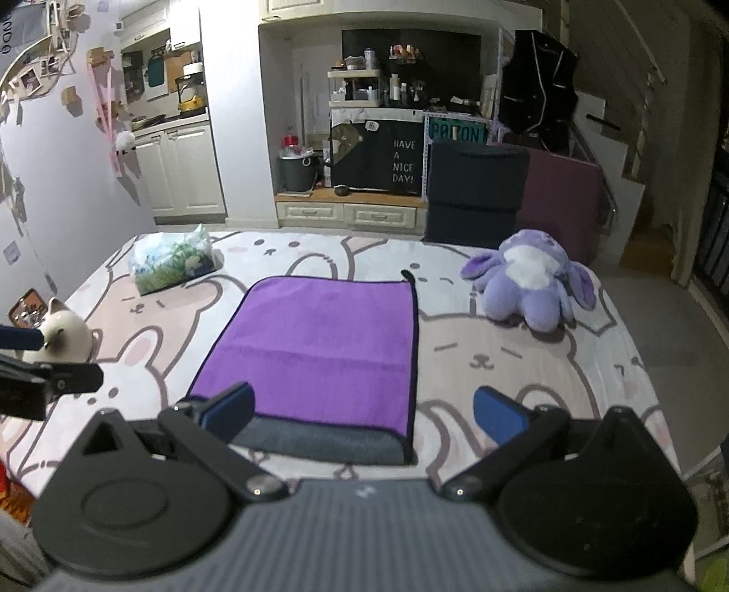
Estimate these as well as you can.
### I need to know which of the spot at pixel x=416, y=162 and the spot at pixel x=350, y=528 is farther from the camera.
the spot at pixel x=416, y=162

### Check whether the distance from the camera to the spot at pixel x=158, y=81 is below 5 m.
yes

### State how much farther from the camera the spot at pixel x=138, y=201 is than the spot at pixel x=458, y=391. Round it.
0.7 m

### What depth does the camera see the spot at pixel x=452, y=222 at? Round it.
1.3 m

